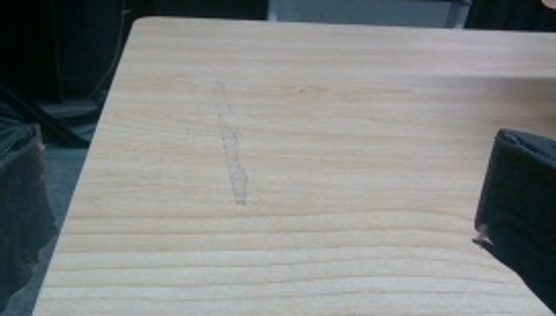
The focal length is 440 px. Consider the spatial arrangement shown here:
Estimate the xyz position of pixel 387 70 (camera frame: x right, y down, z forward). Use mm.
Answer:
(92, -75, 387)

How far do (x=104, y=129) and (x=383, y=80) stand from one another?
22.5 cm

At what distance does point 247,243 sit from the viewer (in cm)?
19.7

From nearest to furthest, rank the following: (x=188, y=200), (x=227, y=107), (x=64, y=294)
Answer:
(x=64, y=294), (x=188, y=200), (x=227, y=107)

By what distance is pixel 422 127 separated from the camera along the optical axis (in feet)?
1.01

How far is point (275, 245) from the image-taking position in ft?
0.65

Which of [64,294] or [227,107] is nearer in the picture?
[64,294]

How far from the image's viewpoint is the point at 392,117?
12.43 inches

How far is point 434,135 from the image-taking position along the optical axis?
0.30 m

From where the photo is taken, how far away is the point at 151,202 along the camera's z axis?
0.21 metres

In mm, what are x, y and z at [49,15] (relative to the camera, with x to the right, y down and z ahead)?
(-648, -405, 1163)

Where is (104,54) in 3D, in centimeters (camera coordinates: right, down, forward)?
(-54.2, -32.5, 131.1)

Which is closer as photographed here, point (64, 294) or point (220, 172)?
point (64, 294)

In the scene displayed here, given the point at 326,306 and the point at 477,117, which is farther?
the point at 477,117

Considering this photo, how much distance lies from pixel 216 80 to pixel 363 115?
0.364 ft

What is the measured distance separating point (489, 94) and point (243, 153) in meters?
0.22

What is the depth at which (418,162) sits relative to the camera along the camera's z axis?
10.68 inches

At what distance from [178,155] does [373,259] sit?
0.380ft

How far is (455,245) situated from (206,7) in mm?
1341

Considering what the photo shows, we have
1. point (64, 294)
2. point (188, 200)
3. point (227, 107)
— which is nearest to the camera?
point (64, 294)

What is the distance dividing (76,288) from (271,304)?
0.07 meters

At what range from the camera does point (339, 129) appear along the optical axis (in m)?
0.29

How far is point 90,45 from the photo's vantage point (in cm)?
129.0
